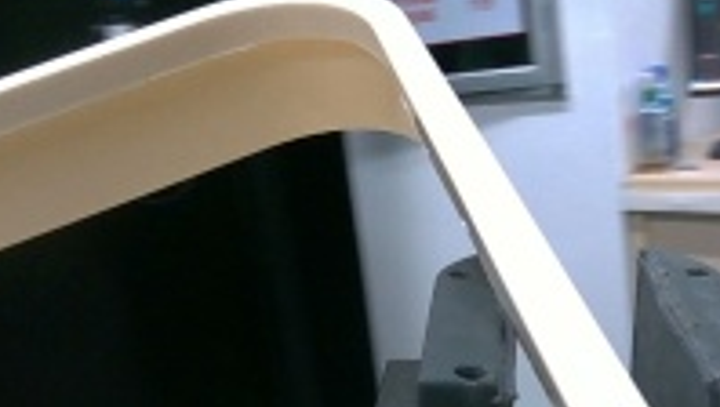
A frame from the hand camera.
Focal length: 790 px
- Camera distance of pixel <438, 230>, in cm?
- 184.1 cm
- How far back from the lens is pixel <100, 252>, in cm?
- 166.5 cm
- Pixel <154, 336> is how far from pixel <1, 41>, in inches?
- 25.3 in
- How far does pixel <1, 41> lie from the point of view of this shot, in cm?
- 146.7 cm
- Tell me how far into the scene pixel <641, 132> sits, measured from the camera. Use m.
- 1.529 m
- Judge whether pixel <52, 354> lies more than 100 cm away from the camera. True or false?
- True
